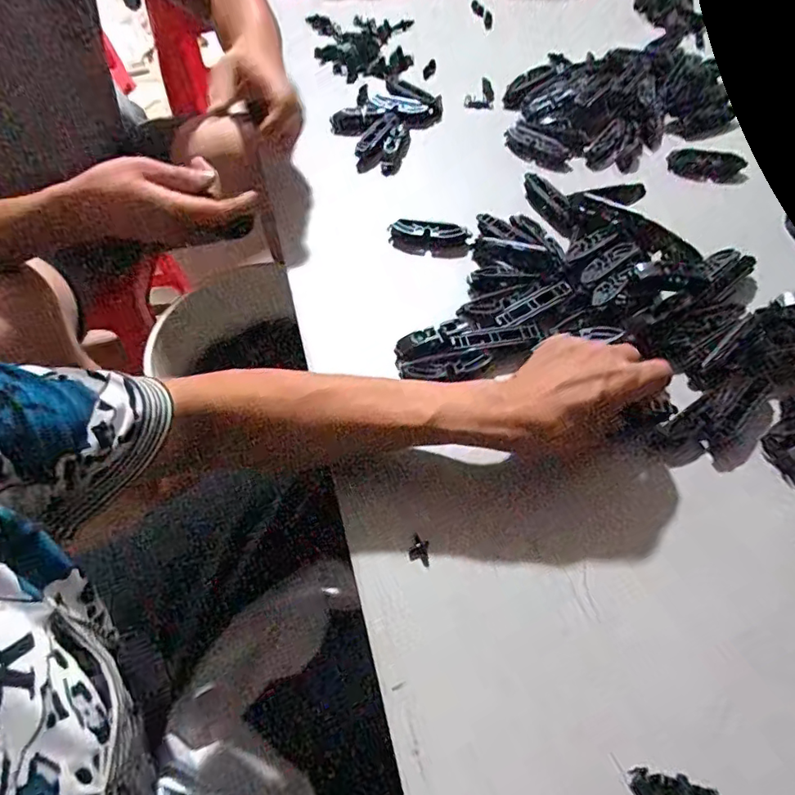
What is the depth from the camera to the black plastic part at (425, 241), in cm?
52.5
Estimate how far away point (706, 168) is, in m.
0.588
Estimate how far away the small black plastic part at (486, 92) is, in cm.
67.1
